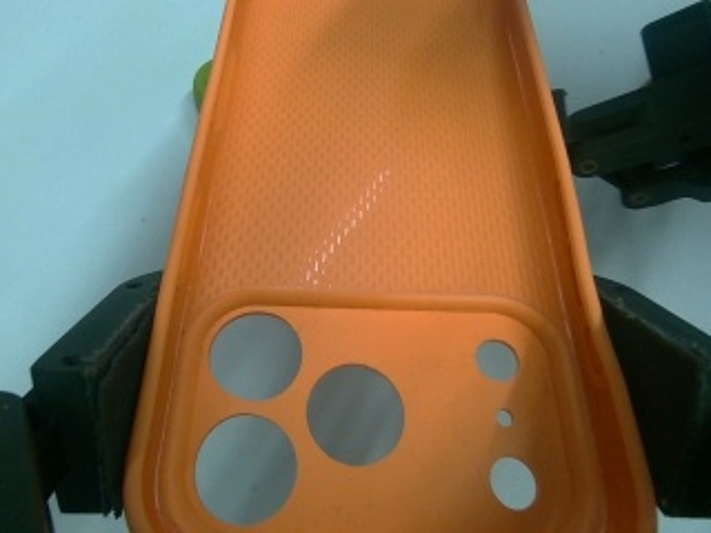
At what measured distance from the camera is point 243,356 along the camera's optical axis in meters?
0.16

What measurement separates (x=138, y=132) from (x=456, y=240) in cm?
15.7

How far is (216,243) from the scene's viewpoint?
0.09 m

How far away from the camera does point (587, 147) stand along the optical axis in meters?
0.14

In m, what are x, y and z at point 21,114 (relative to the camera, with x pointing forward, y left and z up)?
(0.191, 0.140, 0.064)

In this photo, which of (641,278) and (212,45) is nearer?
(641,278)

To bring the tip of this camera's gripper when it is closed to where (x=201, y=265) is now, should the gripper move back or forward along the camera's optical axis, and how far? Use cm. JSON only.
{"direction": "back", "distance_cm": 2.7}

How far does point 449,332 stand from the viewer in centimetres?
8.5

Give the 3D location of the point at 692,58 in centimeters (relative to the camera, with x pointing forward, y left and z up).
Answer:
(15.3, -10.2, 6.3)

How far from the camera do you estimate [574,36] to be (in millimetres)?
250

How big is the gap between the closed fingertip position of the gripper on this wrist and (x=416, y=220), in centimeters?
2.6

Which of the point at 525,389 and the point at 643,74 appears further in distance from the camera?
the point at 643,74

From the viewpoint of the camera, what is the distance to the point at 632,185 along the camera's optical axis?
14.9 centimetres

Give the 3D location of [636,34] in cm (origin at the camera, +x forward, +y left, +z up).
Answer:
(25.6, -14.4, 11.9)

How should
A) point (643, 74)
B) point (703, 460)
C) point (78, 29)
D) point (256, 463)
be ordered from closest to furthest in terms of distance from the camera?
point (703, 460) < point (256, 463) < point (78, 29) < point (643, 74)

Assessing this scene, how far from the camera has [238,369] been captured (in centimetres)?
15.9

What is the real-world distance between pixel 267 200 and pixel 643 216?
0.18 m

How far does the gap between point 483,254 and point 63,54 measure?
0.703ft

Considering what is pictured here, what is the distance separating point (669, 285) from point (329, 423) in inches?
5.63

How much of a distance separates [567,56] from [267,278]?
0.735ft

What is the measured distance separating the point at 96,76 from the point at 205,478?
6.86 inches

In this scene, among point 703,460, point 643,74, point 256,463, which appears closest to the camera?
point 703,460

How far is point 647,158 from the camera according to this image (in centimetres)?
14.2

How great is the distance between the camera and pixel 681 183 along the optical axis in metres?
0.14

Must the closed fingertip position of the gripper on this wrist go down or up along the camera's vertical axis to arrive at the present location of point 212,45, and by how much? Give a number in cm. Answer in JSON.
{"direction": "up", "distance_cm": 11.0}

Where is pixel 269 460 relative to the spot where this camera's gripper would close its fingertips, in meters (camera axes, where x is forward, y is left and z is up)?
(0.035, 0.029, -0.053)

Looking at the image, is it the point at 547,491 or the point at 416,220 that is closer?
the point at 547,491
